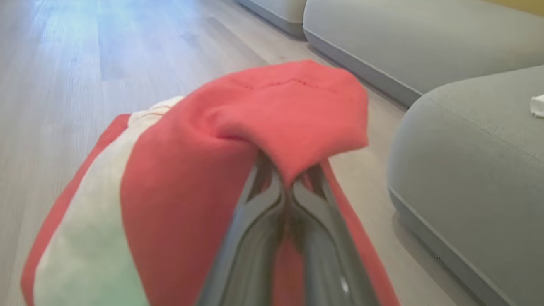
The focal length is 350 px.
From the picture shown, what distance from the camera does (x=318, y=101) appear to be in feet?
0.354

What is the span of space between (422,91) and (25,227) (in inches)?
46.32

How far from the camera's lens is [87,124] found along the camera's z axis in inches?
46.03

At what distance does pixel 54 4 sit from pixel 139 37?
1.104m

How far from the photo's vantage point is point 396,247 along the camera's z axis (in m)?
0.763

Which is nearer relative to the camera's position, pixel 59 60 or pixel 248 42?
pixel 59 60

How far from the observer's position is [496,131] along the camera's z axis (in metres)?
0.521

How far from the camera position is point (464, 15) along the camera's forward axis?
106.9 centimetres

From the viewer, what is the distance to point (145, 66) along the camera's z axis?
1580mm

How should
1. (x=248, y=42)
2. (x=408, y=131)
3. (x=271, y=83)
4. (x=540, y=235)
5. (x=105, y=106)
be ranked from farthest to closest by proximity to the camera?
(x=248, y=42) → (x=105, y=106) → (x=408, y=131) → (x=540, y=235) → (x=271, y=83)

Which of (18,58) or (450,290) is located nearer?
(450,290)

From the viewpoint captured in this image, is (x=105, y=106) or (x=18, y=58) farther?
(x=18, y=58)

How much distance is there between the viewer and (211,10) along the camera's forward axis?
8.065ft

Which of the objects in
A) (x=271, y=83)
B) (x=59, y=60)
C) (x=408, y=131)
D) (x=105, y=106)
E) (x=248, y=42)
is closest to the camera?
(x=271, y=83)

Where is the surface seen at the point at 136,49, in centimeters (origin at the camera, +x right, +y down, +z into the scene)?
(-69.2, -52.8, 175.0)

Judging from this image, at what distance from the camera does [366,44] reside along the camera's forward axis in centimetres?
137.2

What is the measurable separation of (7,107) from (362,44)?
135.6 centimetres

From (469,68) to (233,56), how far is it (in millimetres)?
1111

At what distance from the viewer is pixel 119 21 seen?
7.135 ft

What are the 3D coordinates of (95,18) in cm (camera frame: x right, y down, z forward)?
(-115.0, -87.4, 221.1)

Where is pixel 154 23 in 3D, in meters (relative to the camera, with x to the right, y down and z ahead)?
(-0.748, -0.820, 2.145)

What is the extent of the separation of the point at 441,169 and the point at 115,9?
252.5 cm

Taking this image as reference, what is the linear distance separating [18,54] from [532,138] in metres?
2.051
